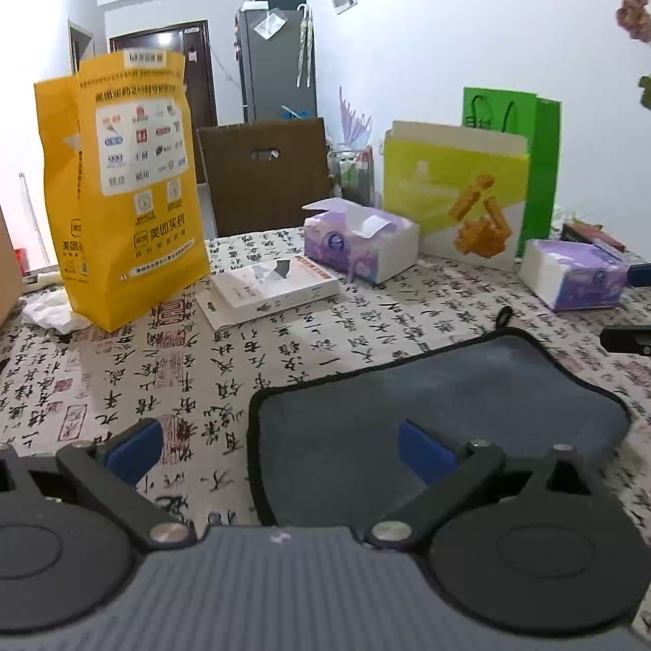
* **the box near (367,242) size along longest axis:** 16.5 cm
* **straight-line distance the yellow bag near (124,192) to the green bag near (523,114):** 57.1 cm
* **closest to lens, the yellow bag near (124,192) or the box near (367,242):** The yellow bag
